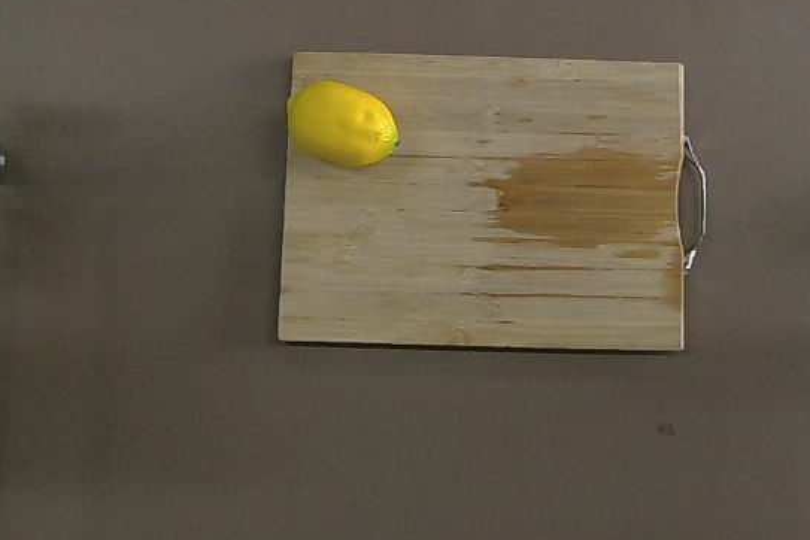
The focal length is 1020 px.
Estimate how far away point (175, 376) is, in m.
0.852
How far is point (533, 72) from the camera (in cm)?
86.7
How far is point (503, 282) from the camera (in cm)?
84.7
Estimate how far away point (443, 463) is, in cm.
84.6
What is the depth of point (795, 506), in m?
0.844
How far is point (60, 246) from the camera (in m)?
0.857
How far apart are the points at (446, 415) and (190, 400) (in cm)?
21.4
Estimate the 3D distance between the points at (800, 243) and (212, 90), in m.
0.522
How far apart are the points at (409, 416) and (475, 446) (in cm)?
6.0
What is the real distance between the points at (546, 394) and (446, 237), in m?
0.155
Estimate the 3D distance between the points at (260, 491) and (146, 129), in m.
0.319
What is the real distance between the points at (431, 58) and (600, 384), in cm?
30.9
